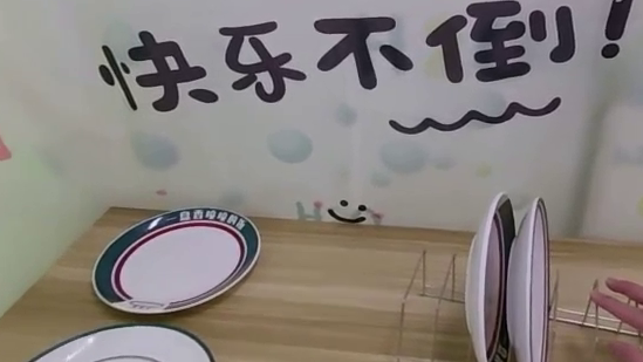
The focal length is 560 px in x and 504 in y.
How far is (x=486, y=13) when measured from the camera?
0.54 m

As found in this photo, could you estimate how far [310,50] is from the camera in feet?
2.09

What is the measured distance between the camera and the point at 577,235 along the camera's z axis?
2.470 feet

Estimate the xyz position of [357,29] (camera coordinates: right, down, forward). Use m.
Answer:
(0.039, -0.183, 0.599)

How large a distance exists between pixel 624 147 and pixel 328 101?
370mm

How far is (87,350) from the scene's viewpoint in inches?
25.16

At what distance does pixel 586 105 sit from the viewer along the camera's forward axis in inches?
23.93

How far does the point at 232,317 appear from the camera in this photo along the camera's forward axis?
674 mm

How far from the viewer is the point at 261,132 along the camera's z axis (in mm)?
730

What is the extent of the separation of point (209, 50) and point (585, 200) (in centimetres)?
51.5

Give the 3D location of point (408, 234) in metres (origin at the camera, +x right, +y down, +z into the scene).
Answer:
(0.121, 0.079, 0.775)

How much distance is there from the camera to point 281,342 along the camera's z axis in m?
0.64

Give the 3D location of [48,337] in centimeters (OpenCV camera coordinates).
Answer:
(-28.2, 17.6, 66.4)

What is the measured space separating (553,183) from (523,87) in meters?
0.17

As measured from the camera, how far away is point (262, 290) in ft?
2.31
